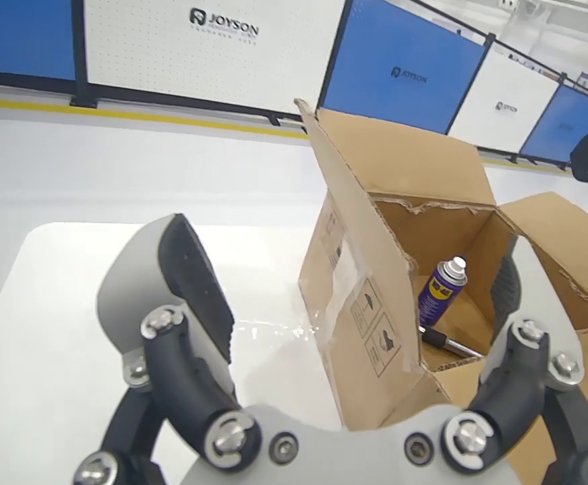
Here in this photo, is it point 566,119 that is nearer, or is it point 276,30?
point 276,30

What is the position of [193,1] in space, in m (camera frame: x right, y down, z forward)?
(-0.580, -1.358, 1.803)

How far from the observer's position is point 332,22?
205.9cm

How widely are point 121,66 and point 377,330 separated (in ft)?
7.422

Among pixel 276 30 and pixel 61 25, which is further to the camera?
pixel 276 30

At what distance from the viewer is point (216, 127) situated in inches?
86.03

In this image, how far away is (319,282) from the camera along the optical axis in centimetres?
39.4

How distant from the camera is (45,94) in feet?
6.475

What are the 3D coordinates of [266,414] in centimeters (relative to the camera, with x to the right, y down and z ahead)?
(-0.5, 3.4, 6.7)

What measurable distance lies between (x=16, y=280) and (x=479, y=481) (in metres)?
0.478

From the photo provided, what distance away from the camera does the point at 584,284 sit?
1.152ft

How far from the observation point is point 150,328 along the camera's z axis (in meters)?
0.082

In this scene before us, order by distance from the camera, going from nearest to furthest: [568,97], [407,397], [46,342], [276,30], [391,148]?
[407,397] < [46,342] < [391,148] < [276,30] < [568,97]

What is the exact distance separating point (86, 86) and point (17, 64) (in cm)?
31.7

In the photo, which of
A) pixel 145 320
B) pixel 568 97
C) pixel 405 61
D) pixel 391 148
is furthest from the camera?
pixel 568 97

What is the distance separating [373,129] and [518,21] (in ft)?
25.027

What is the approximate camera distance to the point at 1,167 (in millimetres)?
1443

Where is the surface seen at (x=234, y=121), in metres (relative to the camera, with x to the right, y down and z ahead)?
(-0.422, -0.861, 2.320)

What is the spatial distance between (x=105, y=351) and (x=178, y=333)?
12.92 inches

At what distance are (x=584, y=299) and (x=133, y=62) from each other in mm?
2336

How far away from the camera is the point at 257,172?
188.8 centimetres

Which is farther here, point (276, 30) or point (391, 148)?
point (276, 30)

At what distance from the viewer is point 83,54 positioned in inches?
72.30
